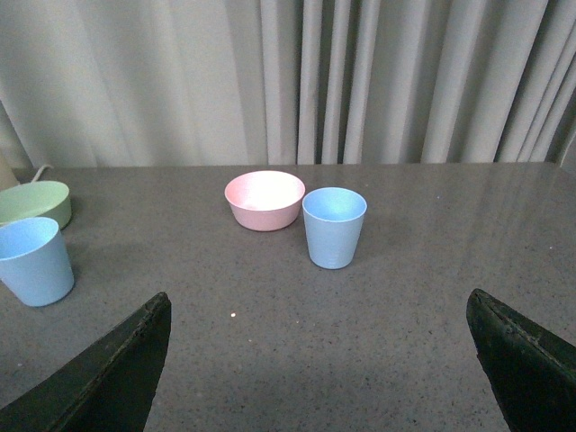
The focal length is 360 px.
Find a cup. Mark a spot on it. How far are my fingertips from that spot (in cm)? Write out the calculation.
Where the fingertips would meet: pixel (316, 300), depth ~ 10.0 cm
Cup: pixel (335, 211), depth ~ 46.5 cm
Ahead = object depth - fingertip depth = 46.5 - 10.0 = 36.5 cm
Right of the fingertips ~ 5.3 cm
Down from the fingertips ~ -3.4 cm
Distance = sqrt(ahead**2 + right**2 + down**2) = sqrt(36.5**2 + 5.3**2 + (-3.4)**2) = 37.0 cm
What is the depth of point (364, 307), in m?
0.395
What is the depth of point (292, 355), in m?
0.344
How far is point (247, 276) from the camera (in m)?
0.437
